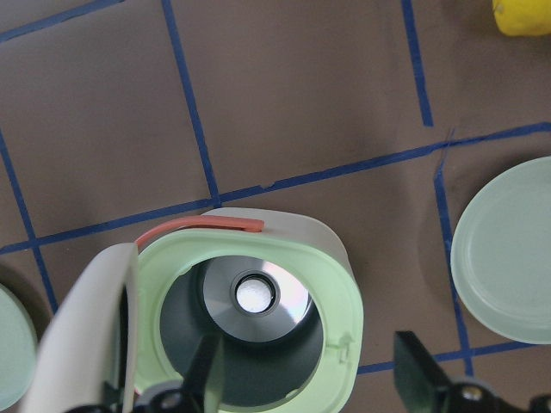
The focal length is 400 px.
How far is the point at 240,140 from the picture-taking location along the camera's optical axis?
1.453ft

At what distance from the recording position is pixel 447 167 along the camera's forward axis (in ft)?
1.40

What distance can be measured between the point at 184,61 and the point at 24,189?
0.825 ft

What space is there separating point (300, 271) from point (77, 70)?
1.161ft

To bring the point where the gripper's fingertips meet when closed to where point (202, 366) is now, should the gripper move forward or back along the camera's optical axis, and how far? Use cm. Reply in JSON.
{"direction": "back", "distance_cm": 3.2}

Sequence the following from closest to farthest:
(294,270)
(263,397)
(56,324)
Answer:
1. (56,324)
2. (294,270)
3. (263,397)

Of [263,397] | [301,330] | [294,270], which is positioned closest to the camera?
[294,270]

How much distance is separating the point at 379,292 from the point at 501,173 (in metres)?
0.18

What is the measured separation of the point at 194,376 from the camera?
0.399 feet

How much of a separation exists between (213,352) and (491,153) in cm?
38.7

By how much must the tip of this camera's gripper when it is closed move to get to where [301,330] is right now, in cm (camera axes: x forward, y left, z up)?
(24.7, -1.1, -7.0)

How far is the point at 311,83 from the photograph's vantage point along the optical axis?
42.4cm

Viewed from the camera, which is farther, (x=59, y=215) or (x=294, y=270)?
(x=59, y=215)

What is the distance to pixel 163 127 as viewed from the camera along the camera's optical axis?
1.472ft

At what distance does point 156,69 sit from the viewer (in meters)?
0.44

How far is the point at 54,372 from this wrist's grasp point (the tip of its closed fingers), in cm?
12.2

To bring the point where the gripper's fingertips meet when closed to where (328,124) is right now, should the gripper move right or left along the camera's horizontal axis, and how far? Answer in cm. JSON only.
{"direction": "right", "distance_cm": 4.1}

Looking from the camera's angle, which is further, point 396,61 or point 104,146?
point 104,146

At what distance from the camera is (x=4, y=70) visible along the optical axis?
1.490ft

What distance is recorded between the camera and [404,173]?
1.414 feet

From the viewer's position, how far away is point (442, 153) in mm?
423

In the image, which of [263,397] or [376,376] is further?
[376,376]

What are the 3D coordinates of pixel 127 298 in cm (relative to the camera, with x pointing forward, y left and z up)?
(26.1, 10.0, -6.3)

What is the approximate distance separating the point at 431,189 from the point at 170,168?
11.52 inches

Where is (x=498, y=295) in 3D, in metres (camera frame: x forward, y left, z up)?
(0.433, -0.238, -0.100)

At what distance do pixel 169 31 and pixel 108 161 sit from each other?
162 millimetres

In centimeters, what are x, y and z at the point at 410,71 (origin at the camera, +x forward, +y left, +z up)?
(41.2, -13.4, 13.7)
